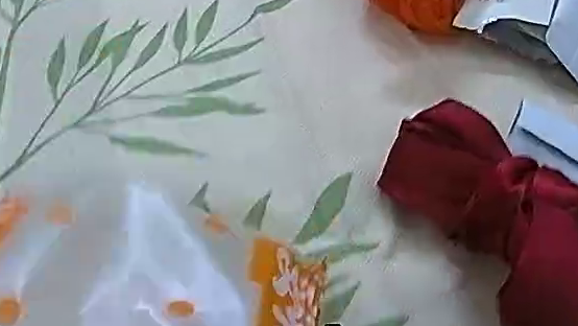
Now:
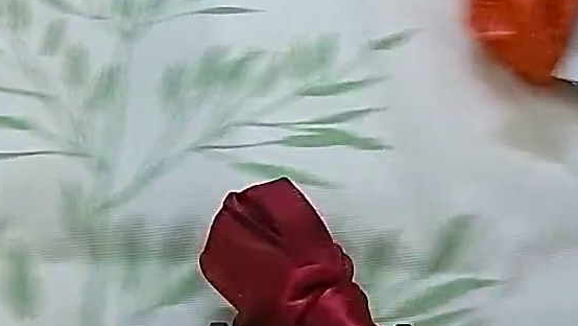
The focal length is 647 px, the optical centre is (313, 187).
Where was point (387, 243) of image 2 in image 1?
[262, 210]
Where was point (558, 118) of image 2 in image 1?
[454, 69]
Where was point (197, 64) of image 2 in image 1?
[81, 42]
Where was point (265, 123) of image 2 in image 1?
[143, 96]
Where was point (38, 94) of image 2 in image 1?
out of view
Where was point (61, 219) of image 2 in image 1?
out of view
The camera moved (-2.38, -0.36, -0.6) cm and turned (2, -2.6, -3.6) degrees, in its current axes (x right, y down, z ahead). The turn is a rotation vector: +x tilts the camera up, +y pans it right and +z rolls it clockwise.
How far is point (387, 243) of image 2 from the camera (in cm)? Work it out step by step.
In image 1: (262, 210)
Lens distortion: small
With the camera's turn undone = (262, 210) rotated by (-2, 2.6, 3.6) degrees = (289, 230)
Shift in x = 289 - 387 = -98 px
Pixels from centre = 289 - 313 = -24 px
Depth = (focal length × move right - pixels from centre × move ahead) / shift = (647 × (-2.38) - (-24) × (-0.6)) / (-98) = (-1539.86 - 14.4) / (-98) = -1554.26 / (-98) = 15.9 cm
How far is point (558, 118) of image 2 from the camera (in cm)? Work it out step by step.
In image 1: (454, 69)
Lens distortion: too large to triangulate
Depth by eye ≈ 18.4 cm
